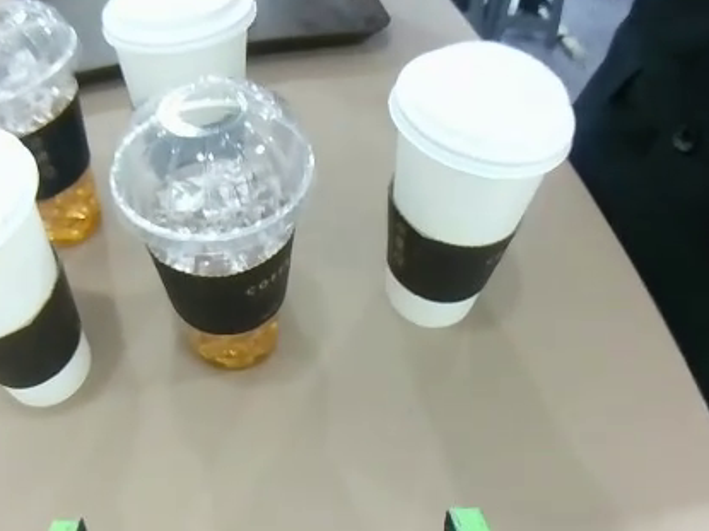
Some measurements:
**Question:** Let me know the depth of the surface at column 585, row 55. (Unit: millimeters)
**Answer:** The surface at column 585, row 55 lies at roughly 2333 millimeters from the camera.

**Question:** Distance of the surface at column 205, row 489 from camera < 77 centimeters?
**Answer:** Yes

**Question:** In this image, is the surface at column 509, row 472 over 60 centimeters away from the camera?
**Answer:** No

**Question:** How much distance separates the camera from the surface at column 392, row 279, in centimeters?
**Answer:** The camera is separated from the surface at column 392, row 279 by 38.7 centimeters.

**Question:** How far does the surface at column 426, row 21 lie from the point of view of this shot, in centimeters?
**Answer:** The range from the camera to the surface at column 426, row 21 is 63.6 centimeters.

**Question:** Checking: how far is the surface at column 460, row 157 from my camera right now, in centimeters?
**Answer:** In camera coordinates, the surface at column 460, row 157 has a depth of 27.0 centimeters.

